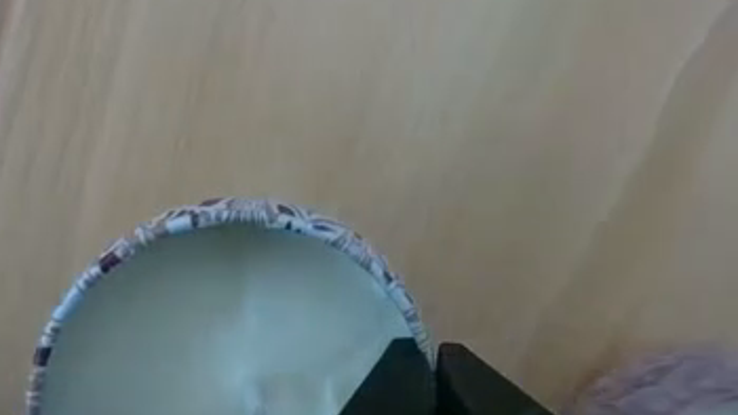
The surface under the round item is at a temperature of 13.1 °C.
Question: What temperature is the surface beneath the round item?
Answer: The surface is at 13.1 °C.

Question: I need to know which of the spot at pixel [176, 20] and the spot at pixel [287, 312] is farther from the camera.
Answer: the spot at pixel [176, 20]

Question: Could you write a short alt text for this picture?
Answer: A round, pale object with a patterned rim sits on a light wood-look surface, with dark gripper tips at the bottom edge.

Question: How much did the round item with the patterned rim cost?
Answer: I can't tell its price from the photo.

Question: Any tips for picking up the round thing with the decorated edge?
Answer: Grip the rim gently and keep it level.

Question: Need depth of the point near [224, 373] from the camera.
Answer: 11.7 centimeters

